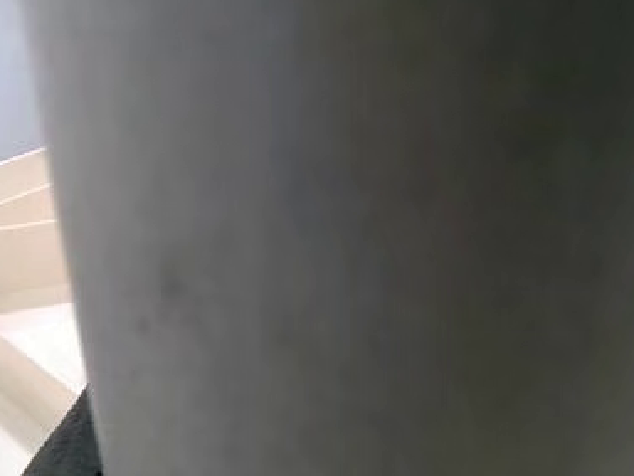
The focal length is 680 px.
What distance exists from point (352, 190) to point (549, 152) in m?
0.011

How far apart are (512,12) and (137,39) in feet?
0.072

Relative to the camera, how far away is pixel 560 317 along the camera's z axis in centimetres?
4.4

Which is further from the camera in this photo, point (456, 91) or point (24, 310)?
point (24, 310)

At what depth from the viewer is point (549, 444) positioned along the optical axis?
49 mm

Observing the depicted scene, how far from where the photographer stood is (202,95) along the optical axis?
0.041m

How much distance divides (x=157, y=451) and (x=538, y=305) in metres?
0.031

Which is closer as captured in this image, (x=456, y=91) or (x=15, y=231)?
(x=456, y=91)

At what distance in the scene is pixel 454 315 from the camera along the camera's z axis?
44 mm

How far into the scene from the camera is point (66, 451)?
0.067m

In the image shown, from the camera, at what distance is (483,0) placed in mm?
37

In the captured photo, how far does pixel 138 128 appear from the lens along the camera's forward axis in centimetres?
4.4

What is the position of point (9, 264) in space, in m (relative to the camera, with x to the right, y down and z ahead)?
(-0.147, 0.013, 0.316)

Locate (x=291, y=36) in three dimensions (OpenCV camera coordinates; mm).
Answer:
(-1, -11, 39)

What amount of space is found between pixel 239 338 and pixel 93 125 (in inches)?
0.70

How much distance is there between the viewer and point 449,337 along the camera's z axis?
4.4cm

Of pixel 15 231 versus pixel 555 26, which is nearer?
pixel 555 26

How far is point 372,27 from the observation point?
38mm

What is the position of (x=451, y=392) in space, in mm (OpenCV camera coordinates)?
(9, 10, 46)
